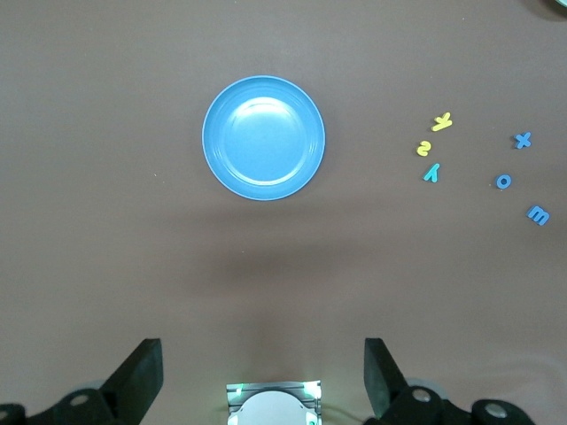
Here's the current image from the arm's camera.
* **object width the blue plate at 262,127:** 19.9 cm.
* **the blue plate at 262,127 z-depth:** 56.6 cm.
